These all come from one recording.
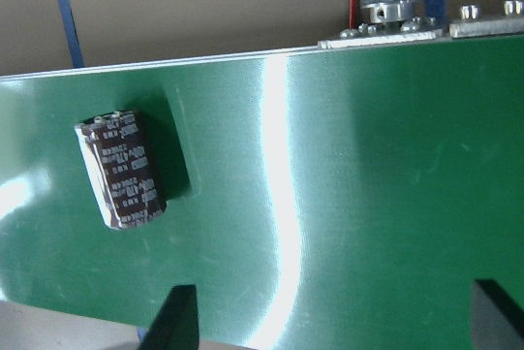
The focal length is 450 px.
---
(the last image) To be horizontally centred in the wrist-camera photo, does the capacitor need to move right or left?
Right.
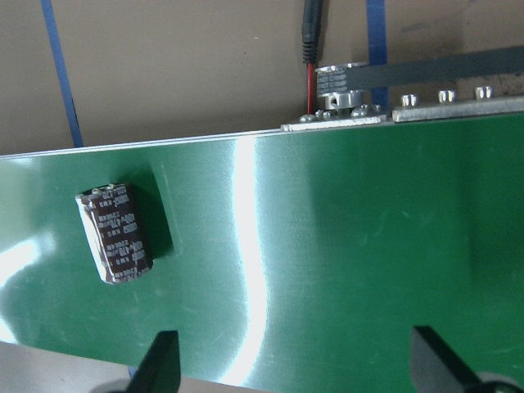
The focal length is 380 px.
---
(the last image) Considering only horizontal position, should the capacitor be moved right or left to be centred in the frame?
Right.
